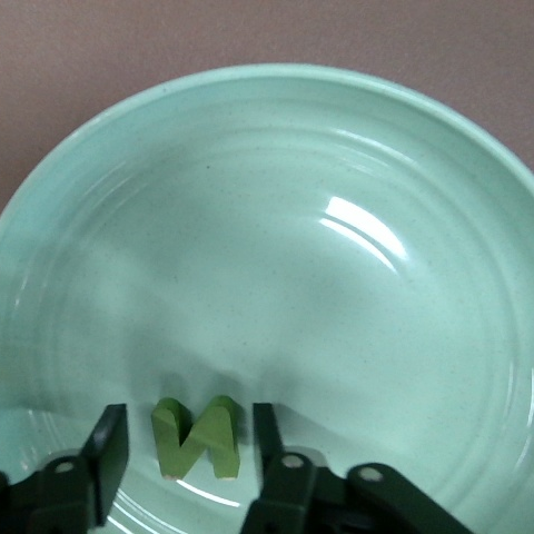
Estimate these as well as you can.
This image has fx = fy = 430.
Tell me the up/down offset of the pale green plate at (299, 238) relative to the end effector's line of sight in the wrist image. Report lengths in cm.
up: 7.2
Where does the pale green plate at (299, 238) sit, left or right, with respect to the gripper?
right
